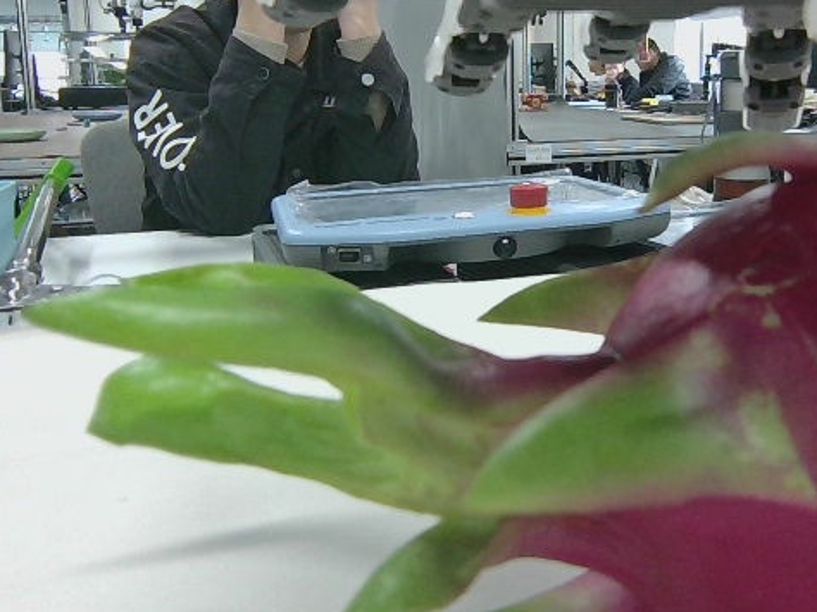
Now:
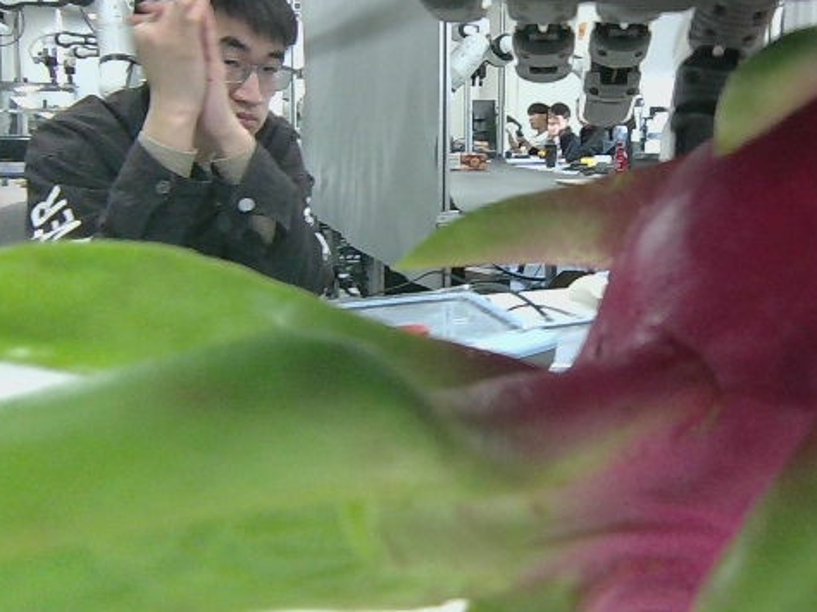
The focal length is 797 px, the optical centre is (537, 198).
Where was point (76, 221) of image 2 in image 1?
[178, 124]
